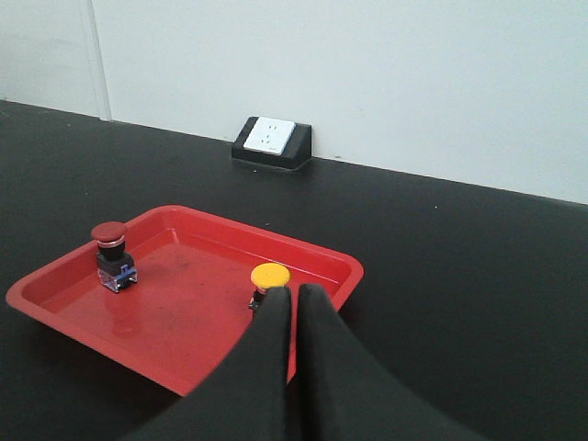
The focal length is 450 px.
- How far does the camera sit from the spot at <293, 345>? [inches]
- 13.3 in
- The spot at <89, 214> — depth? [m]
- 0.721 m
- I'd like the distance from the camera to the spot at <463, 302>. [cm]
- 54.0 cm
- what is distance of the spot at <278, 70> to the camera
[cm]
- 92.6 cm
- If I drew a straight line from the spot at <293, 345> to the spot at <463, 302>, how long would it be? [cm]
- 28.4 cm
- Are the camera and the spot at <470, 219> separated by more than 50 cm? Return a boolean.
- true
